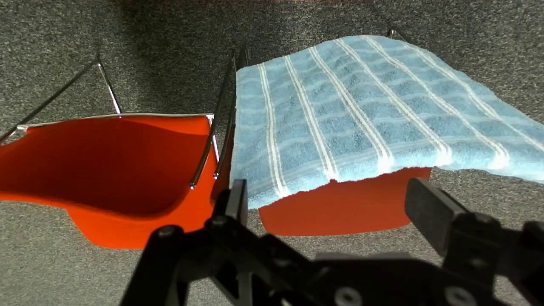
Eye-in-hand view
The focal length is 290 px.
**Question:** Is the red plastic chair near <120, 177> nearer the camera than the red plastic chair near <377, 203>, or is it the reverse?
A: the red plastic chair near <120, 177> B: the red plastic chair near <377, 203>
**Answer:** A

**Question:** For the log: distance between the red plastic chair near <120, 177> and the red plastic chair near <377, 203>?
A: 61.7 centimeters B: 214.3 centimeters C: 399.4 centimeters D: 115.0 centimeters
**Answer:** A

